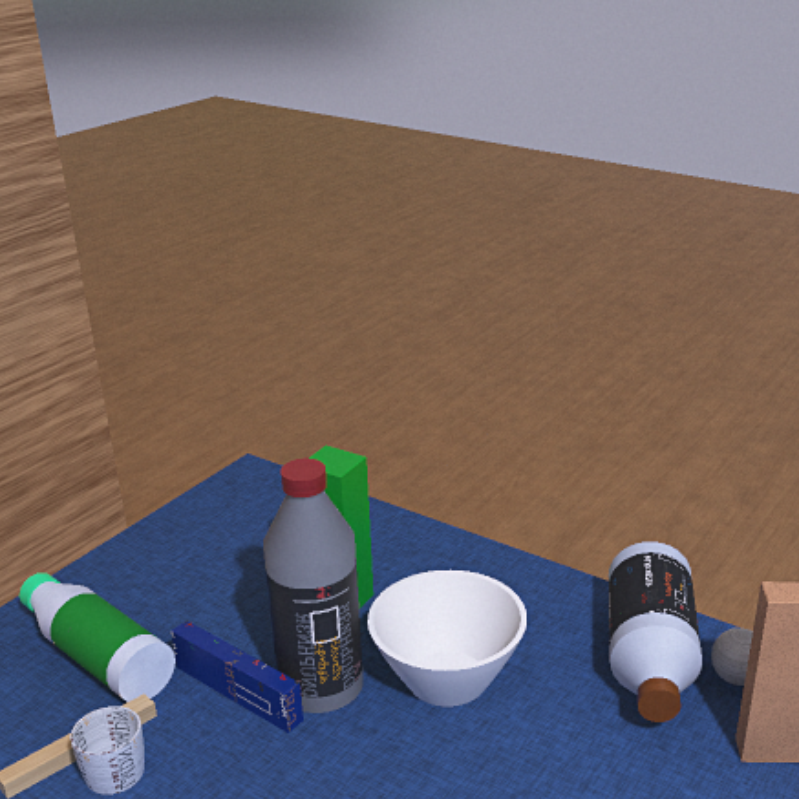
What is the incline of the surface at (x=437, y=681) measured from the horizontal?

66 deg

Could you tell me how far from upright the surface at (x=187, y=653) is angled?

0 deg

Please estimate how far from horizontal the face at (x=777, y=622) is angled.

90 deg

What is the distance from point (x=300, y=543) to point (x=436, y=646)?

17 centimeters

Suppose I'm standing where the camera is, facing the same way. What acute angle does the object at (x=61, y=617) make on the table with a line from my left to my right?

45 deg

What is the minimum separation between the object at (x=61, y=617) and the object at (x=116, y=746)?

3 centimeters

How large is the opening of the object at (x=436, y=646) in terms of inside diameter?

11 centimeters

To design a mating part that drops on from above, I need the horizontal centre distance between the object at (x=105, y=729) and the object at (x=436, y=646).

25 centimeters

